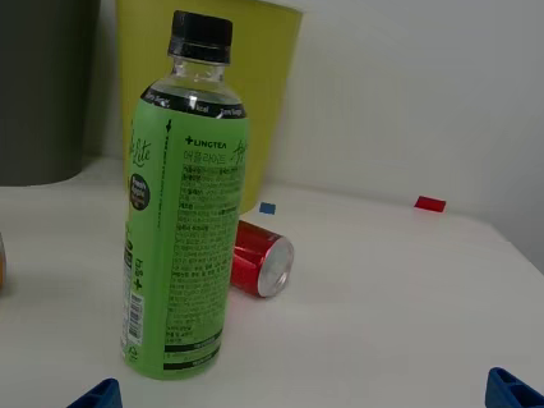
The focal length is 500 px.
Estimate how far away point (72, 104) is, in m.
0.55
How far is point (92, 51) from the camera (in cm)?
55.9
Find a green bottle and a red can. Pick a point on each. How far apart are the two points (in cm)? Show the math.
Green bottle: pixel (185, 218), depth ≈ 26.0 cm
Red can: pixel (263, 257), depth ≈ 39.5 cm
Gap in the image plane ≈ 3.8 cm
Depth gap = 39.5 - 26.0 = 13.5 cm
Total distance = √(gap in the image plane² + depth gap²) = √(3.8² + 13.5²) = 14.0 cm
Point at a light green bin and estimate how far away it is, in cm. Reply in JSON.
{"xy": [263, 74], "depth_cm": 51.1}
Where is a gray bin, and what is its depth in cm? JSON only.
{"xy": [44, 69], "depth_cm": 49.8}
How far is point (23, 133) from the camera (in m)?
0.52
